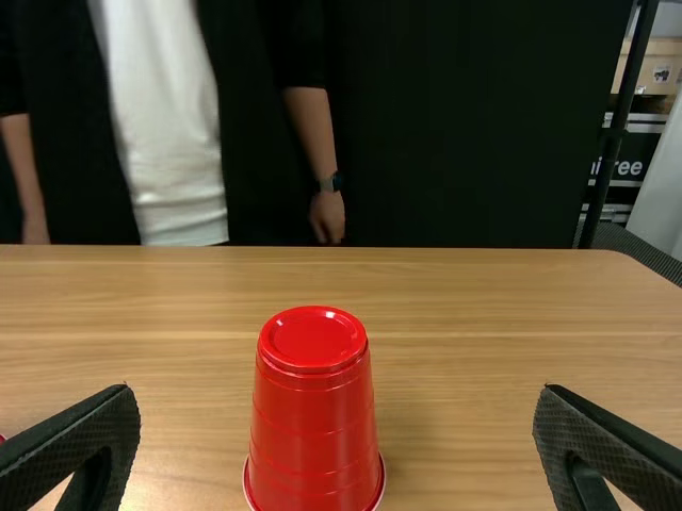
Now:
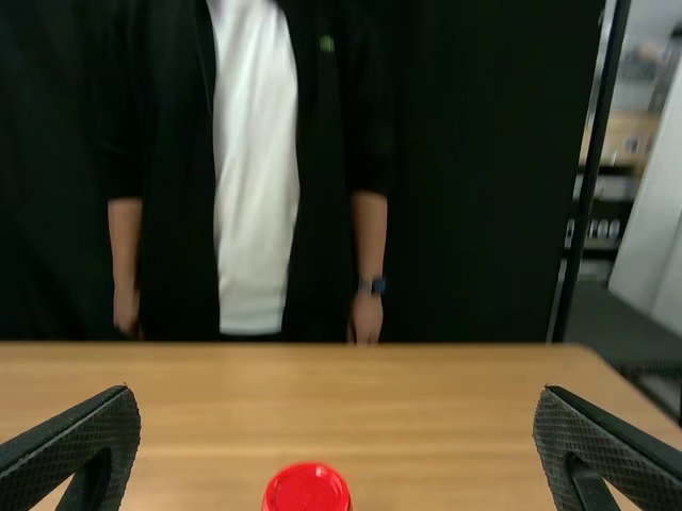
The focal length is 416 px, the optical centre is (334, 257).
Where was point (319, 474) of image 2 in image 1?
[330, 316]
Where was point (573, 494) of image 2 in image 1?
on the gripper
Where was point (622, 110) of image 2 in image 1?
[656, 35]
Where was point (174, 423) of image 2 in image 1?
[165, 310]
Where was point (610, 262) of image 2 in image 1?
[628, 205]
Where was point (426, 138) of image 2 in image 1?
[446, 33]
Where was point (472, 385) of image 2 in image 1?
[497, 281]
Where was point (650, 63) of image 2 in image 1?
out of view
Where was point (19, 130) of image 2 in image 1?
out of view
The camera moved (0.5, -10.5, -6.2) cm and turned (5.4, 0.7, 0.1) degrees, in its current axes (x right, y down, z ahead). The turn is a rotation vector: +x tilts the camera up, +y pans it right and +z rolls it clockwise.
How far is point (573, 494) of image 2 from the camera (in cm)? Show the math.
Match in image 1: it moves with the camera, so can't triangulate
Depth ≈ 7.9 cm
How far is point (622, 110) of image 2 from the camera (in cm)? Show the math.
Match in image 1: (656, 35)
Lens distortion: small
With the camera's turn undone = (656, 35) rotated by (-5.4, -0.7, -0.1) degrees = (634, 84)
Parallax in y = 84 − 110 = -26 px
Pixels from centre = 84 − 257 = -173 px
Depth = (focal length × move down − pixels from centre × move ahead) / parallax = (416 × (-10.5) − (-173) × (-6.2)) / (-26) = (-4368 − 1072.6) / (-26) = -5440.6 / (-26) = 209.3 cm
